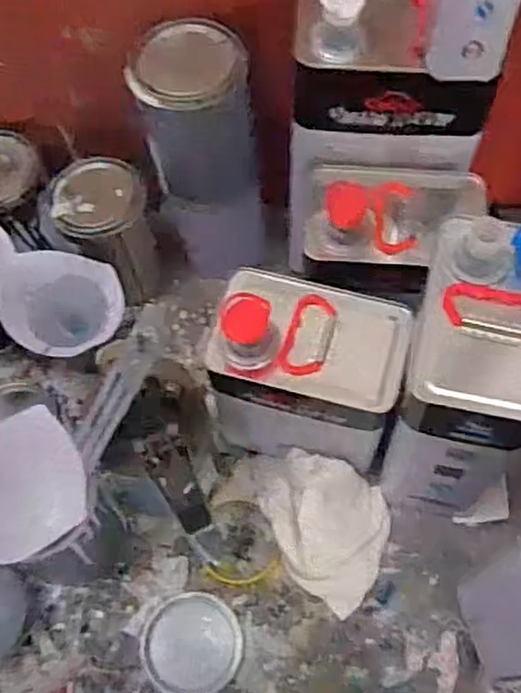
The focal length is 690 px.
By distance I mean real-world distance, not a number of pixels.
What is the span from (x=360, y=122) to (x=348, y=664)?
1.633 ft

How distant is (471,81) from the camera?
569 millimetres

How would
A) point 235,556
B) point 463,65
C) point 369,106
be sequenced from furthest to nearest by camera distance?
point 235,556 → point 369,106 → point 463,65

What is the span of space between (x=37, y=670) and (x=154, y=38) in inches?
23.24

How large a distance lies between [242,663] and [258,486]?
0.562ft

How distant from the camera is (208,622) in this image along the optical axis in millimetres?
636

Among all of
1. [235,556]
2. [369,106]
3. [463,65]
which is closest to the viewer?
[463,65]

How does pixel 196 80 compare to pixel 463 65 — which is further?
pixel 196 80

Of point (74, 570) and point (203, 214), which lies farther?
point (203, 214)

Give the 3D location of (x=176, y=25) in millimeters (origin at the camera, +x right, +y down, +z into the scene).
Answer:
(-73, -283, 647)

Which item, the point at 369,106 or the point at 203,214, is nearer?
the point at 369,106

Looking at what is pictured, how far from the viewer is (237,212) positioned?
757mm

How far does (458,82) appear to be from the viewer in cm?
57.5

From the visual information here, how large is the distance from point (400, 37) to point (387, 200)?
0.433 ft

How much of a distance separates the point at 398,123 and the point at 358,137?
0.120ft

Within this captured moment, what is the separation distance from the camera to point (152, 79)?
63.4 centimetres

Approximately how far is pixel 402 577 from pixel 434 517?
2.68 inches

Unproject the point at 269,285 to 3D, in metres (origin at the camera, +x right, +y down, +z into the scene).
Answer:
(0.009, -0.050, 0.596)

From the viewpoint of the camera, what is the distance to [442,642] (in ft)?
2.06

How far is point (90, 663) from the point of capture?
631 millimetres

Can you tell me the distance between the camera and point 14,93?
0.76 meters

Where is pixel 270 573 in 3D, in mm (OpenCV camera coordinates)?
(10, 227, 666)

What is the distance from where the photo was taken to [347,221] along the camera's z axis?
1.935 feet
